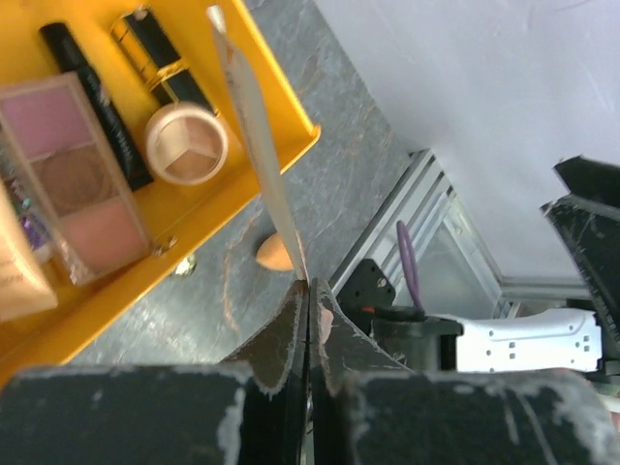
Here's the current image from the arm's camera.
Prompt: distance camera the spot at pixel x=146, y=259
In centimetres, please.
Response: Around 24.0 cm.

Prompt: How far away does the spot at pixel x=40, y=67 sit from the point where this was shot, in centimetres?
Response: It's roughly 22.9 cm from the lens.

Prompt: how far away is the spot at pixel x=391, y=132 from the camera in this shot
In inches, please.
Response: It's roughly 22.4 in from the lens.

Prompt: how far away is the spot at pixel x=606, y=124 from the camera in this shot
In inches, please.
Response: Looks like 17.9 in.

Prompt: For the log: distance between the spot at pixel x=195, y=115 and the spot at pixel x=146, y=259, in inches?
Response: Best guess: 3.5 in.

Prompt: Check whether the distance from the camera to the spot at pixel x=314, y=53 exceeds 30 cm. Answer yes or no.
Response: yes

